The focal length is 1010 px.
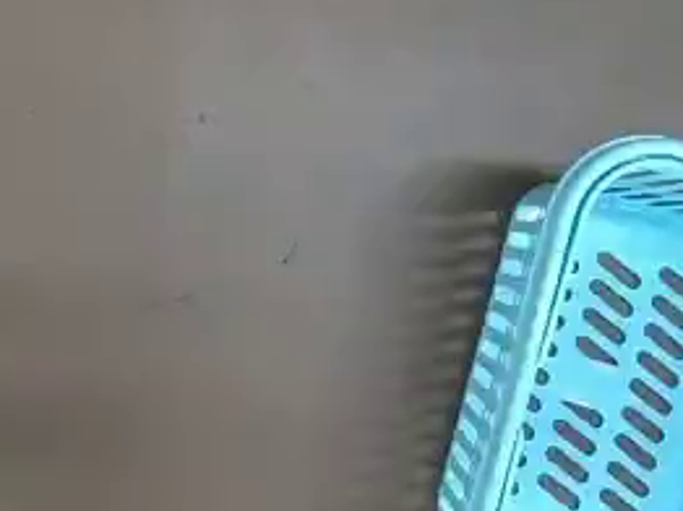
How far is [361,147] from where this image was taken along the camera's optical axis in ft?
2.085

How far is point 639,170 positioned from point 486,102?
0.484ft

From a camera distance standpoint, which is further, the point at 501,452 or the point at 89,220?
the point at 89,220

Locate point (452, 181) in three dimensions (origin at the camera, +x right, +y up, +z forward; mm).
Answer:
(68, 47, 645)

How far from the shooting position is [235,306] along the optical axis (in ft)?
2.067

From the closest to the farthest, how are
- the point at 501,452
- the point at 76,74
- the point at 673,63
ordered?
the point at 501,452
the point at 76,74
the point at 673,63

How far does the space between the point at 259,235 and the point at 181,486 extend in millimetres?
165

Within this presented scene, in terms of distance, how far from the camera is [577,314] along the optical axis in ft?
2.156

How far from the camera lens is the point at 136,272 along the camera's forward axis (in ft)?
2.033

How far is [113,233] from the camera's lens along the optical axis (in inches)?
24.25

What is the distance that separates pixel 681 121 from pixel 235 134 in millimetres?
283

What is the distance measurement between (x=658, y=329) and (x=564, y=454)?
0.099 m

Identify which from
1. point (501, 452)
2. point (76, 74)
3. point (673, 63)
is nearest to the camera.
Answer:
point (501, 452)

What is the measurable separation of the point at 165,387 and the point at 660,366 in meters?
0.314

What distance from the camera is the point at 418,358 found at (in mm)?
649

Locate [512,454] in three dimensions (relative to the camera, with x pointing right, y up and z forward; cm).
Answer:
(8.1, -9.7, 50.5)

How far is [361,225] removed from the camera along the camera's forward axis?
0.638 m

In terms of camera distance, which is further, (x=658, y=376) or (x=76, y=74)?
(x=658, y=376)

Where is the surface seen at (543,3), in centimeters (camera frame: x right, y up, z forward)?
(12.5, 15.8, 64.7)

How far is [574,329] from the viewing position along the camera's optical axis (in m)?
0.657

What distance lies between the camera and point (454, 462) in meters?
0.637

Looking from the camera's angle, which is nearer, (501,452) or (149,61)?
(501,452)

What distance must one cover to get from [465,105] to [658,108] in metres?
0.124
